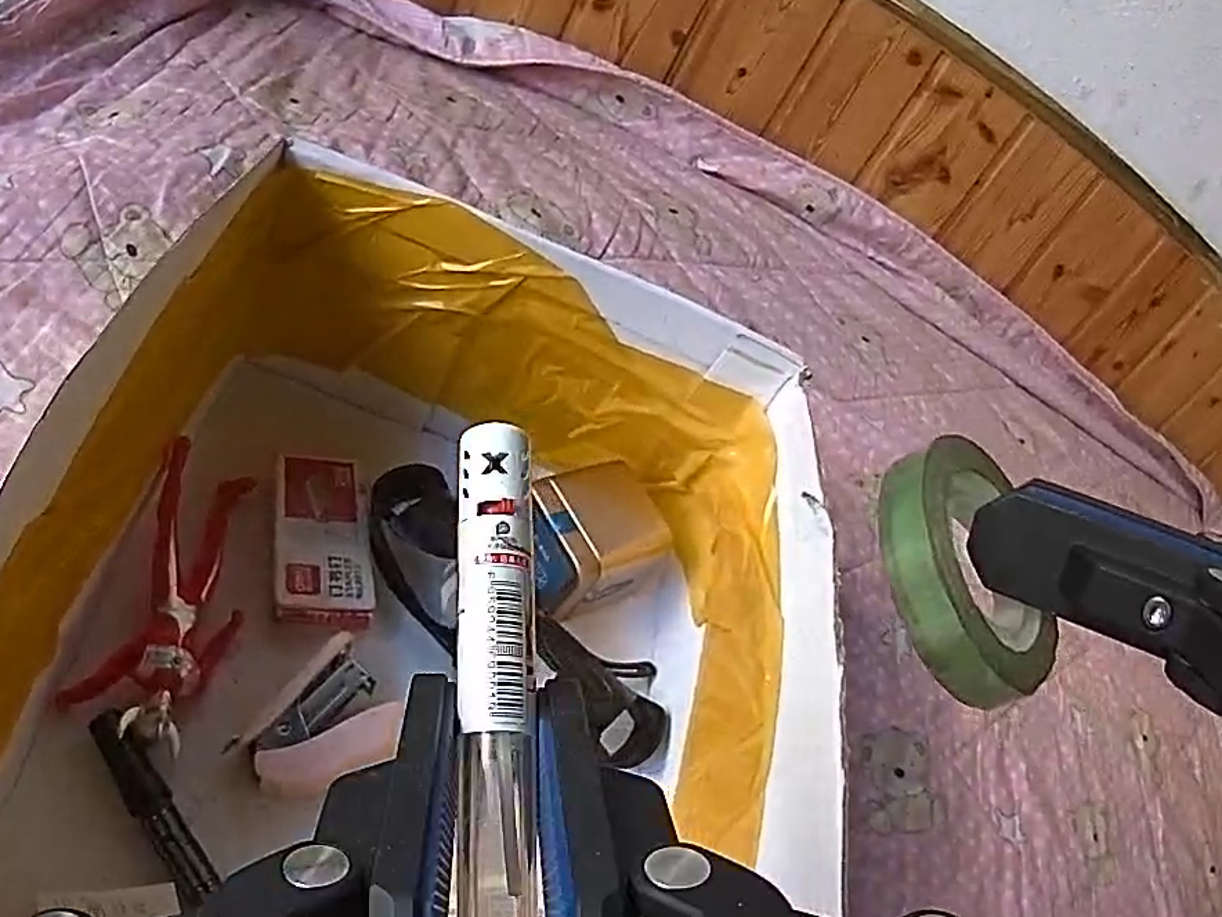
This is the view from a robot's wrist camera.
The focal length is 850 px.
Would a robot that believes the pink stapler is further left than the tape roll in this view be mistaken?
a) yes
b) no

b)

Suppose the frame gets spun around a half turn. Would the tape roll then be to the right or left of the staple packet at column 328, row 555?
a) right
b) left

b)

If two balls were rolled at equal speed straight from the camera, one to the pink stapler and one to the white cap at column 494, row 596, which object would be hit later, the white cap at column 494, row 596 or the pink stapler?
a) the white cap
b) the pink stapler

b)

